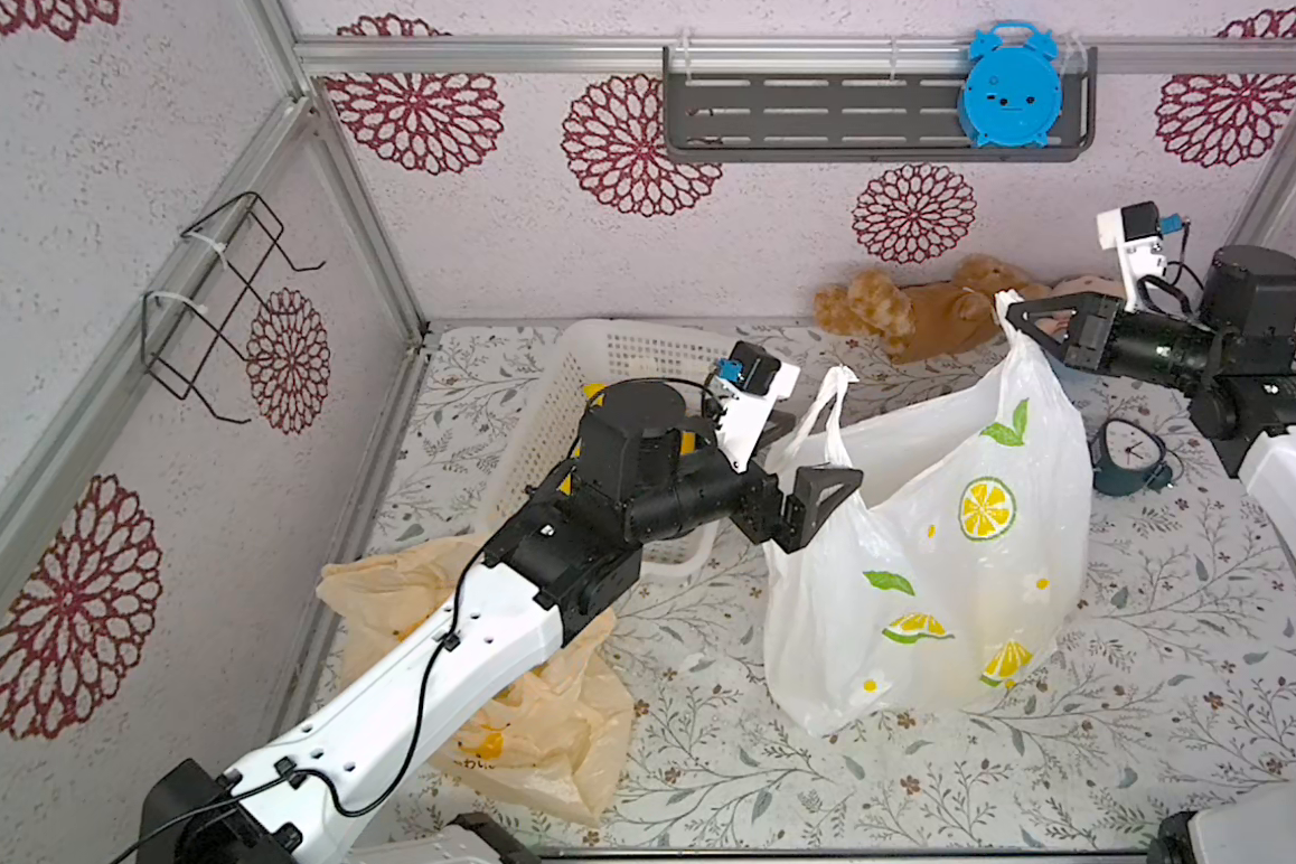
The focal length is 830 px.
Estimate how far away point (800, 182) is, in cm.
110.4
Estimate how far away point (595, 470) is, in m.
0.551
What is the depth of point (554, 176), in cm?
108.6
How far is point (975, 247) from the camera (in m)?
1.196
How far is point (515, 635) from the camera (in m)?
0.497
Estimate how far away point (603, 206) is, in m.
1.129
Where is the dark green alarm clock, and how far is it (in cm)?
(1136, 459), 103.8 cm
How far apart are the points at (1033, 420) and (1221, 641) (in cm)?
38.5
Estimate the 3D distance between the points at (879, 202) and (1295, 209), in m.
0.540
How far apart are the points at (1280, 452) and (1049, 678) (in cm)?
44.3
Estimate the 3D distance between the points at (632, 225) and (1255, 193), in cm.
83.4
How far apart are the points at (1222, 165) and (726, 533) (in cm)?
86.6
